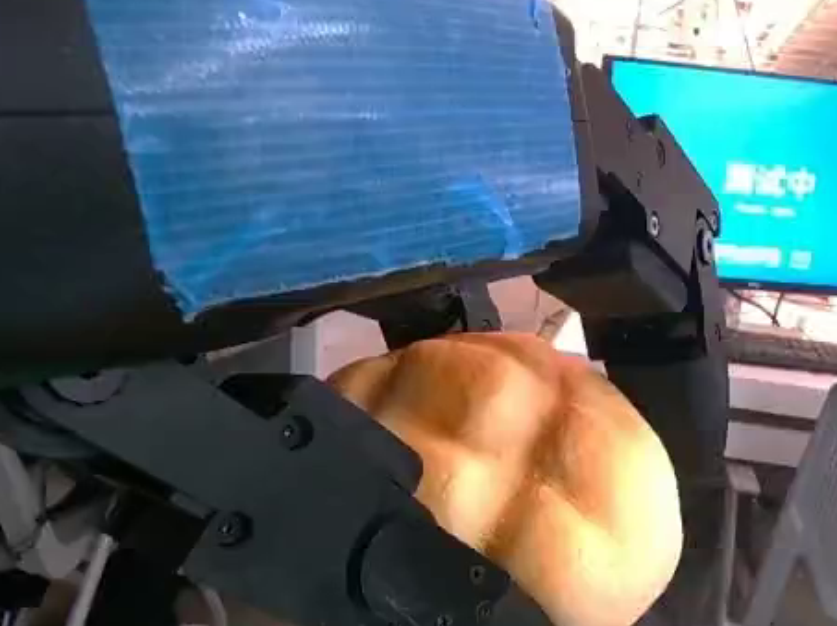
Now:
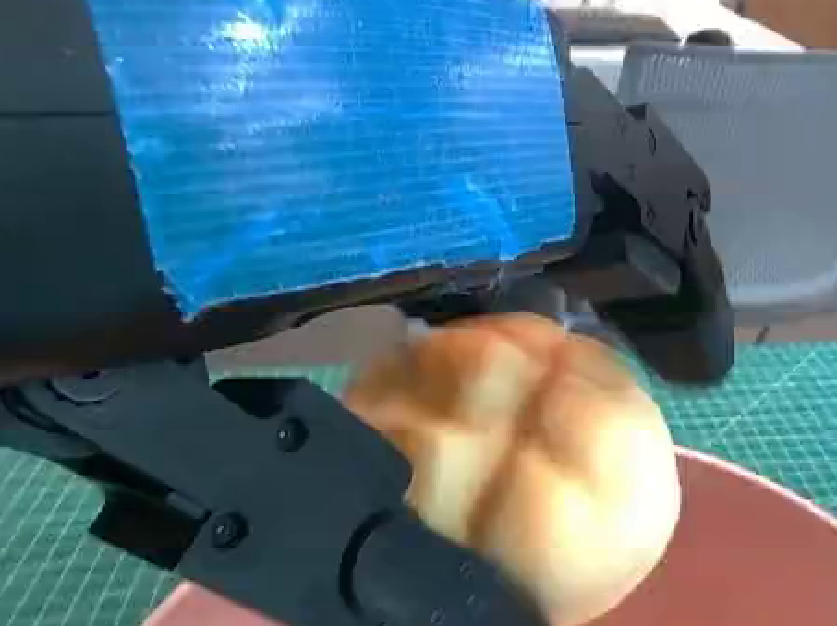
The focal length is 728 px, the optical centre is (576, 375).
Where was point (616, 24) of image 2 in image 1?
[807, 353]
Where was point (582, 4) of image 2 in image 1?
[773, 325]
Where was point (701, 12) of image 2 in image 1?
out of view
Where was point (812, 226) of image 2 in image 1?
out of view
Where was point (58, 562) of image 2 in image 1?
out of view
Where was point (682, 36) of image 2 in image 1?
out of view
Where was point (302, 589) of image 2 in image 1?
on the gripper
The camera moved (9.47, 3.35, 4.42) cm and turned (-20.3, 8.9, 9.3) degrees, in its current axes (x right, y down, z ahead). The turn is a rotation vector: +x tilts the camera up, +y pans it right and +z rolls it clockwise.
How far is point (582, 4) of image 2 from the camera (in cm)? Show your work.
Same point in image 1: (773, 325)
Lens distortion: small
Corrected for the turn = (773, 325) rotated by (20.3, -8.9, -9.3) degrees = (635, 28)
Disparity in x = 635 - 582 = 53 px
Pixels from centre = 635 - 576 = 59 px
Depth = (focal length · move right - pixels from centre · move ahead) / disparity = (728 · 9.47 - 59 · 4.42) / 53 = (6894.16 - 260.78) / 53 = 6633.38 / 53 = 125.2 cm
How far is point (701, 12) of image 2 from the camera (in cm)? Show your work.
Same point in image 1: out of view, so can't triangulate
Estimated depth ≈ 141.0 cm
